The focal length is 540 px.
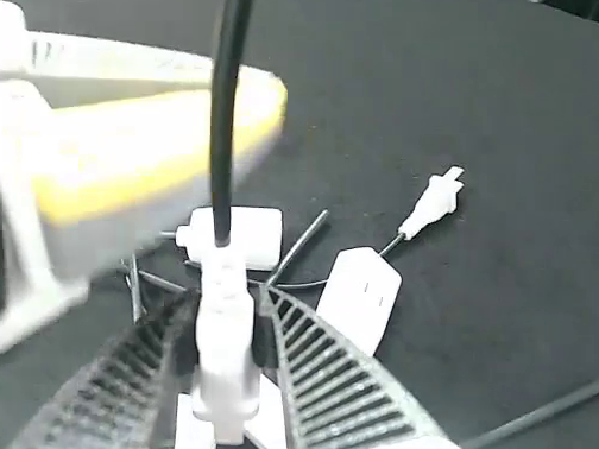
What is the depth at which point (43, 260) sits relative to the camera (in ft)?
0.27

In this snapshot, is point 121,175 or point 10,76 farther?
point 10,76

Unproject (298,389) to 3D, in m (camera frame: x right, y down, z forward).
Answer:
(0.000, 0.029, 0.095)

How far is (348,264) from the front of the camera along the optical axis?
263 mm

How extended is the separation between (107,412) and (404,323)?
0.676 ft

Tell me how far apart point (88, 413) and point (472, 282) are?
238mm

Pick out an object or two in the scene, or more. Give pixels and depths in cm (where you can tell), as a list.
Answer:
- white plug (224, 355): 11.6 cm
- black cord (227, 88)
- white socket block (361, 291): 25.9 cm

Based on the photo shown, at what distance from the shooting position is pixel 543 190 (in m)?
0.33

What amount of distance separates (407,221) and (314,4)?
223 millimetres

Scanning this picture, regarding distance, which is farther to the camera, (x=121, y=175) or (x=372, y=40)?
(x=372, y=40)

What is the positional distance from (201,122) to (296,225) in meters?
0.21

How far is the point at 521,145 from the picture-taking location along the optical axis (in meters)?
0.35

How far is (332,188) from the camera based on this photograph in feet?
1.06

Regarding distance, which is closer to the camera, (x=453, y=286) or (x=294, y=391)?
(x=294, y=391)

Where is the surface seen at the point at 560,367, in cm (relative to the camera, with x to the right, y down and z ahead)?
(12.2, 6.7, 26.4)

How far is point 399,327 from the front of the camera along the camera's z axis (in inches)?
10.73

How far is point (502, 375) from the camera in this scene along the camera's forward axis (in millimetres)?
260

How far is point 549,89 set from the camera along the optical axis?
0.38 m
